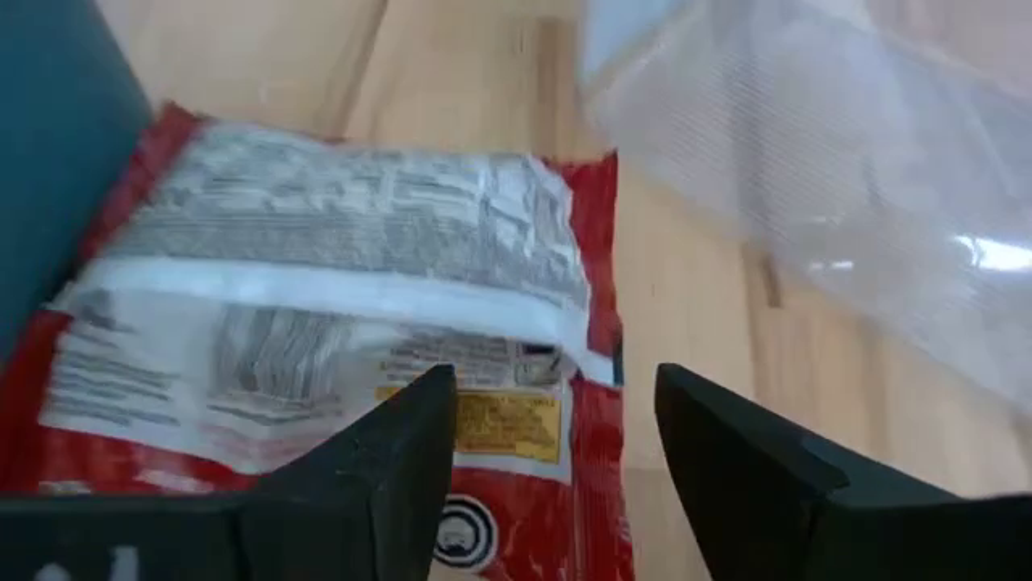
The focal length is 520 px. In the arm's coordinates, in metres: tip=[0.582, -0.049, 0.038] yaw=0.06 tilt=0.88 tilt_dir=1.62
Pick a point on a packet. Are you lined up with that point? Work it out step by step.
Packet: at (323, 323)
Spot straight below the gripper: (562, 389)
Gap right in the picture ~ -0.052 m
Gap up in the picture ~ 0.012 m
Picture right, in the arm's axes = (cos(yaw), sin(yaw)) = (cos(0.06), sin(0.06)) = (0.998, 0.060)
Picture up, in the arm's axes = (-sin(yaw), cos(yaw)) = (-0.060, 0.998)
Move = gap right * picture right + gap up * picture up = -0.052 * (0.998, 0.060) + 0.012 * (-0.060, 0.998) = (-0.053, 0.009) m
Goal = tip + move = (0.582, -0.049) + (-0.053, 0.009) = (0.529, -0.040) m
Length of the move = sqrt((-0.053)**2 + 0.009**2) = 0.054 m
Lined up (within 0.02 m)? 0.054 >= 0.02, so no
